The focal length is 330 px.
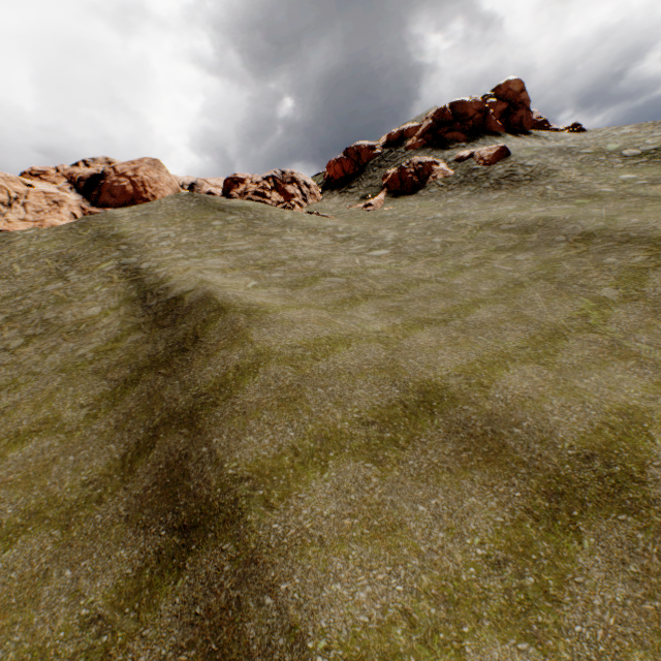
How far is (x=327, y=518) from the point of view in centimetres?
598

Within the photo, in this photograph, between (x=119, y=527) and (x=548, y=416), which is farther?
(x=548, y=416)

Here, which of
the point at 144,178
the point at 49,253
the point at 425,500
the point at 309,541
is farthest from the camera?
the point at 144,178

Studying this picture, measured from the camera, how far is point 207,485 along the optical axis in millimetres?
6648

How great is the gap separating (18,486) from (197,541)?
571 cm

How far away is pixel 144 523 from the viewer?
262 inches

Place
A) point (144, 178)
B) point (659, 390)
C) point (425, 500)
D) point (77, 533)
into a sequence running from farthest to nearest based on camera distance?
point (144, 178), point (659, 390), point (77, 533), point (425, 500)

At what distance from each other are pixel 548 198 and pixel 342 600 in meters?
28.6

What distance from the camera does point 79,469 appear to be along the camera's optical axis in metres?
8.27

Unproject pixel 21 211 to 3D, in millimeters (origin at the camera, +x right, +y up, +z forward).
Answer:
(-29409, 11341, 31422)

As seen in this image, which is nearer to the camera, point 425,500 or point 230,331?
point 425,500

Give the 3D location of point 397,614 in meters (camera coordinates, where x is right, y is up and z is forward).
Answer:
(0.99, -4.21, 4.91)

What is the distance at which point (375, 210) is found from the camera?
33.4 meters

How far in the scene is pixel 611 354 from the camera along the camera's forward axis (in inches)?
388

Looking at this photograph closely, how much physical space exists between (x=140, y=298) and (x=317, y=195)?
33.9 metres

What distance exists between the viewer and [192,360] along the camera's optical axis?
10.3 metres

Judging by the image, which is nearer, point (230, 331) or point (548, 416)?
point (548, 416)

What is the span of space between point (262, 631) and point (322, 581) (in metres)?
1.02

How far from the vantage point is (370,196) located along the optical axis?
3769 cm

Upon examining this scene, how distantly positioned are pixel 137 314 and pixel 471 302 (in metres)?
14.1

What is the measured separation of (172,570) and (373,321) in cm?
914

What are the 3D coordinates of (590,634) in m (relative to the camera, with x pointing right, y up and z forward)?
(3.75, -4.40, 4.78)

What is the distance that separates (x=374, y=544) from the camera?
5711 millimetres
